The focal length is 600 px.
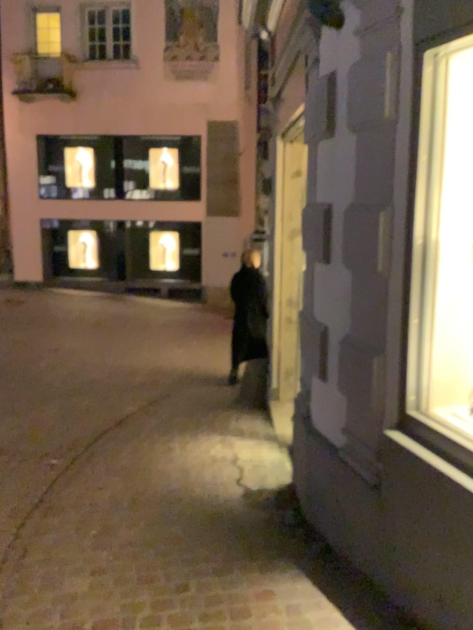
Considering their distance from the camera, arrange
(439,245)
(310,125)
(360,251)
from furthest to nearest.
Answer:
(310,125), (360,251), (439,245)

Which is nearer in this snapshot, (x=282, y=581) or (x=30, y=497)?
(x=282, y=581)

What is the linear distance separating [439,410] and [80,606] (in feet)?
5.01

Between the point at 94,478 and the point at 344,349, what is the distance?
1.87m

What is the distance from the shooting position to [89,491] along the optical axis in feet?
11.2

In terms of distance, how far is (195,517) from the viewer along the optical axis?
10.1 ft

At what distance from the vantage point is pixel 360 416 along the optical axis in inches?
96.2

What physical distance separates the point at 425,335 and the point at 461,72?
0.94m

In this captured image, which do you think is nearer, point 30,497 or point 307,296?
point 307,296

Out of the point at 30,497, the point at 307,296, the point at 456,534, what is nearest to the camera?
the point at 456,534

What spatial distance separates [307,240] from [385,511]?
1.23 meters

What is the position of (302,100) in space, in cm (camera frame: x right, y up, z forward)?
(40, 132, 365)

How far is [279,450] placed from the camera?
14.2 feet

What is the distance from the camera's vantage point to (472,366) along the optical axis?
229cm

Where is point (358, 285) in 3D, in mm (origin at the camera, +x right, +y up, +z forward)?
(489, 121, 2422)

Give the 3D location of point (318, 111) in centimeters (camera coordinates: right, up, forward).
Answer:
(36, 88, 259)

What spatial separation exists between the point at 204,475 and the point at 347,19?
2635 mm

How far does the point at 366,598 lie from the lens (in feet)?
7.47

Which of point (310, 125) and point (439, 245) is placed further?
point (310, 125)

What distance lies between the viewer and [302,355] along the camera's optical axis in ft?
9.47

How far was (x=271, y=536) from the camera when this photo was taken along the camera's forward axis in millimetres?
2833

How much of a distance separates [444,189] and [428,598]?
1.40 m

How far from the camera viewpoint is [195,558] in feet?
8.58
